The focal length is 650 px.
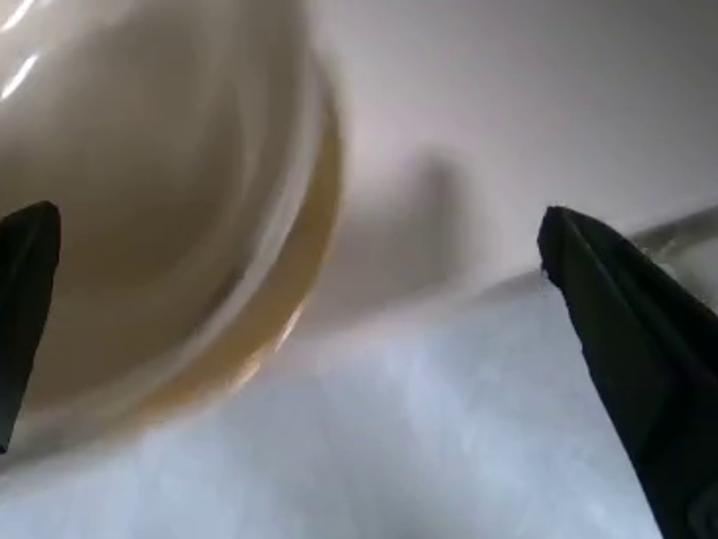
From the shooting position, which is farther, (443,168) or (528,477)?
(528,477)

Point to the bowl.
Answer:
[22, 142]

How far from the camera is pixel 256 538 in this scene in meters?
0.615

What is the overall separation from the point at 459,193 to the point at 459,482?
1.446 ft

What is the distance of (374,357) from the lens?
0.607 metres

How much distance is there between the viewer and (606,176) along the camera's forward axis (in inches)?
7.63

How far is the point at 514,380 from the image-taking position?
0.585 m

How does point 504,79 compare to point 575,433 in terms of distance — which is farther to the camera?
point 575,433

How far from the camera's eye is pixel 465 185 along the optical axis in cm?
20.1

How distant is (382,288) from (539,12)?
9.6 centimetres

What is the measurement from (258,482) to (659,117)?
52.3 cm

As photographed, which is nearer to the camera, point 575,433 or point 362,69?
point 362,69

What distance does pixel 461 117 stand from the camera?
20.3 cm

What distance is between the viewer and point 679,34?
7.64 inches

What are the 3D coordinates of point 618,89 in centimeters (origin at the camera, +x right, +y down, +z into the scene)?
(7.3, -5.2, 19.6)

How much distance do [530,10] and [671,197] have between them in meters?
0.069

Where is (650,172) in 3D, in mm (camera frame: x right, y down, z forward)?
(79, -27, 192)

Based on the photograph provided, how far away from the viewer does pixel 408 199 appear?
203 mm
